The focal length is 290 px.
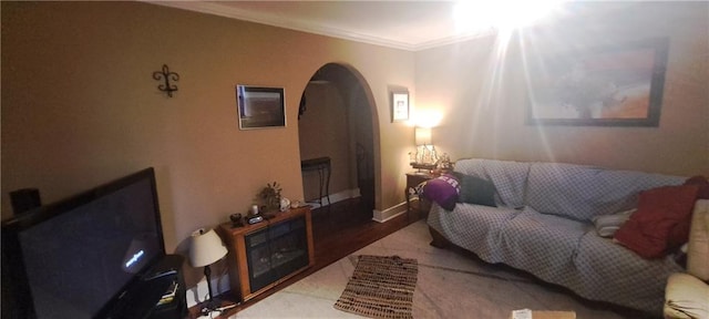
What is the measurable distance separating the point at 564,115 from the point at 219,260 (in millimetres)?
3421

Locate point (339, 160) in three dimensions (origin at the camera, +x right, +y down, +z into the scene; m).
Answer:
(-0.24, 0.01, 4.73)

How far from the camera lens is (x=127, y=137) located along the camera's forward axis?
191cm

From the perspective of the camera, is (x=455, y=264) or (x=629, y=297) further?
(x=455, y=264)

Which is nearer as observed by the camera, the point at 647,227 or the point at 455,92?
the point at 647,227

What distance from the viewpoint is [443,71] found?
370cm

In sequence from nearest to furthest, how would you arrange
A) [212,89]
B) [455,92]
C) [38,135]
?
1. [38,135]
2. [212,89]
3. [455,92]

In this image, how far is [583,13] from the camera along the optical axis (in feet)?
8.48

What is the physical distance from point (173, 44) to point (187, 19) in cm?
23

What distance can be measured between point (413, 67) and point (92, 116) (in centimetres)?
344

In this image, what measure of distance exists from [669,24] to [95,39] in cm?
409

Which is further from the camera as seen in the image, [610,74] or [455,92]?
[455,92]

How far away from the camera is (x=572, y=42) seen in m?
2.71

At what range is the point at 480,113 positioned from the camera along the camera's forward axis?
345 cm

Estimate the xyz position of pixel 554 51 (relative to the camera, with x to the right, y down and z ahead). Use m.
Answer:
(1.95, -1.05, 2.82)

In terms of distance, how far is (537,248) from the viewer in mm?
2223

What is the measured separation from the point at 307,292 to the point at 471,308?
1250 mm

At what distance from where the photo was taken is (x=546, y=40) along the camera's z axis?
9.42 ft

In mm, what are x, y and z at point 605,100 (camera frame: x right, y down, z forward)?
(2232, -527, 2574)

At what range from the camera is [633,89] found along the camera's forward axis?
2.44 meters

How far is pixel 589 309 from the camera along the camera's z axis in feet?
6.64

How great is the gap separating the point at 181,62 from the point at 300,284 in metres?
1.97

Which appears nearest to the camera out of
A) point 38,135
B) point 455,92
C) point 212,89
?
point 38,135
